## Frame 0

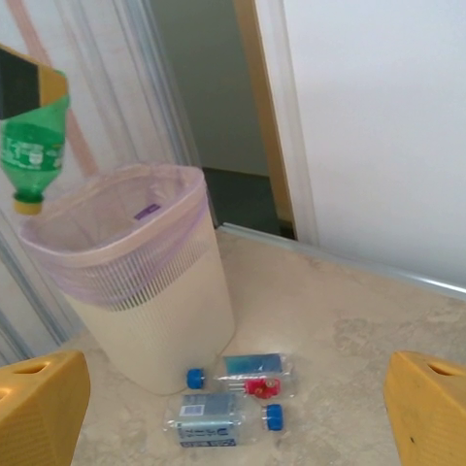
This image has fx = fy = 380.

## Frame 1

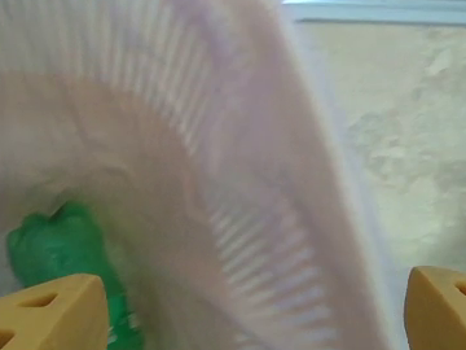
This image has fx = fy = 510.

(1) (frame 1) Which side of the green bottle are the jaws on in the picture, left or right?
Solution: Right
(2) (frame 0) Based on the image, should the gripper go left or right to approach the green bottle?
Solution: Left
